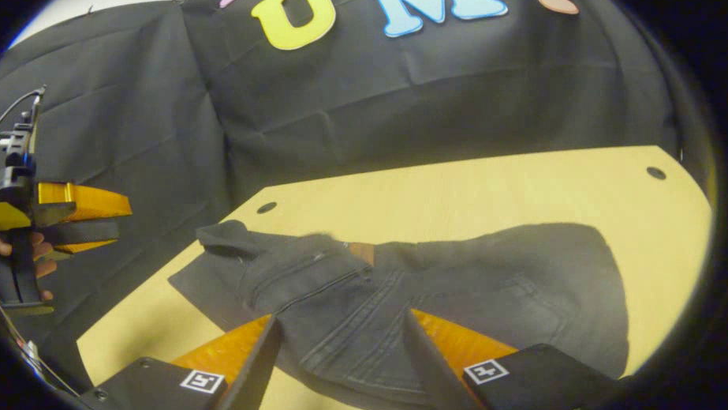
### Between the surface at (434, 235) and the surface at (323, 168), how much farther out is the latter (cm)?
49.8 centimeters

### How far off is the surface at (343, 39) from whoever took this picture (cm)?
56.8 centimeters

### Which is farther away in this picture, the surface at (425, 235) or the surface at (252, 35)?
the surface at (252, 35)

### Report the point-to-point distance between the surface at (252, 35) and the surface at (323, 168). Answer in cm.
63.8 centimeters

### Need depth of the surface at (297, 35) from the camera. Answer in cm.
59.8 centimeters

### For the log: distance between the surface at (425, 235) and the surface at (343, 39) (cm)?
63.2 centimeters

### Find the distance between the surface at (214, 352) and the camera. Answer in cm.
8.5 centimeters

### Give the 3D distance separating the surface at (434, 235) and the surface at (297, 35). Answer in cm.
75.7 centimeters

